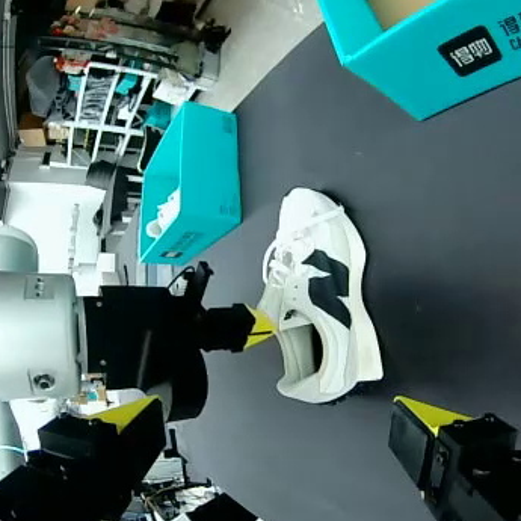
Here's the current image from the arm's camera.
Query: how wide the shoe at (x=313, y=263) is? In centimetres, please. Round it. Leave out the unit.
Result: 13
